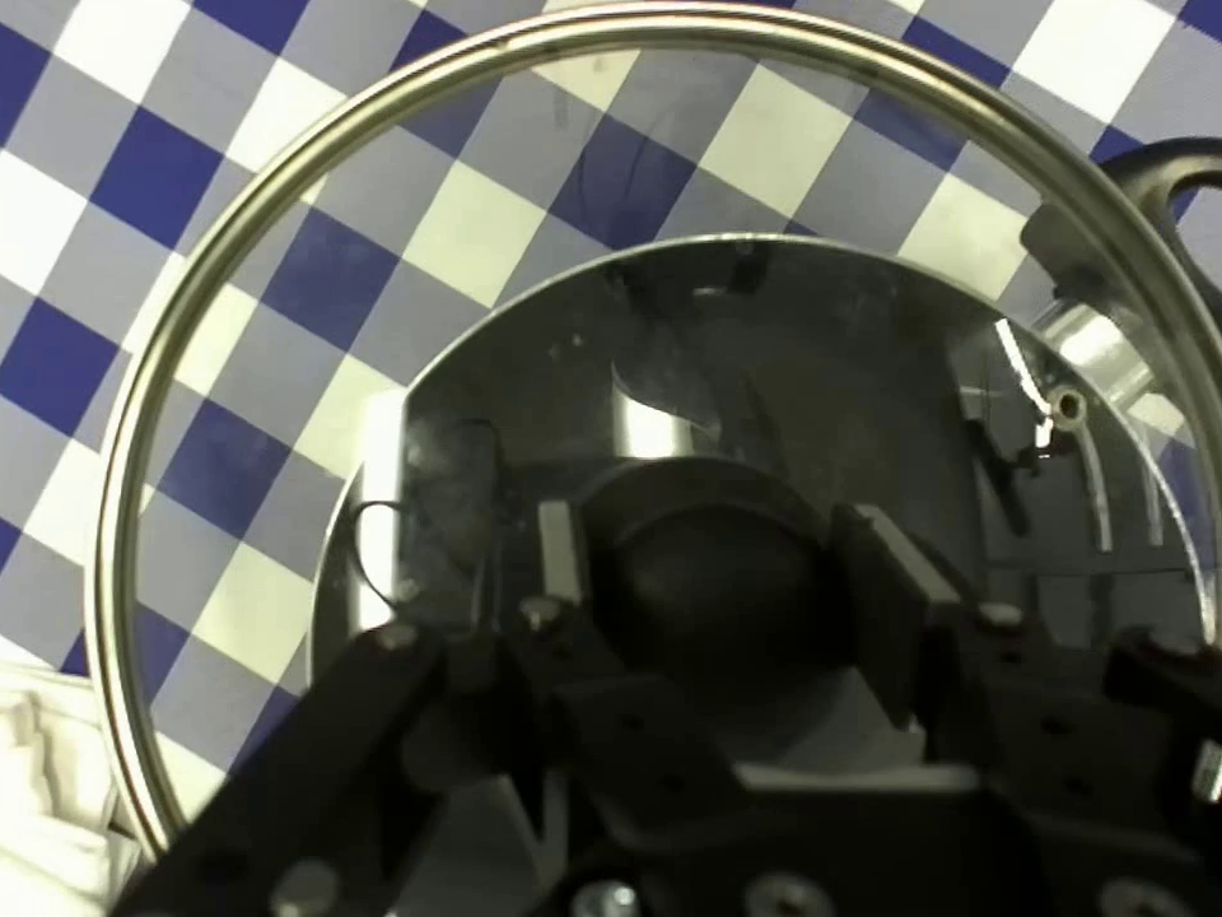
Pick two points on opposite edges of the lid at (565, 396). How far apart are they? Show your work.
Real size ≈ 23.0 cm
Edge pixels: (108, 474), (1192, 291)
Apparent size = sqrt((1192 - 108)^2 + (474 - 291)^2) = 1099 px
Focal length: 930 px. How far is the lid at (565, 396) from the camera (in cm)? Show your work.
Distance from the camera = focal length * real size / apparent size = 930 * 23.0 / 1099 = 19.5 cm
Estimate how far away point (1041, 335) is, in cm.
20.1
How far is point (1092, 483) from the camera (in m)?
0.199
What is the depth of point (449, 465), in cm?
20.7
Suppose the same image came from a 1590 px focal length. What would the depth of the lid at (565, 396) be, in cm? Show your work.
Distance from the camera = focal length * real size / apparent size = 1590 * 23.0 / 1099 = 33.3 cm
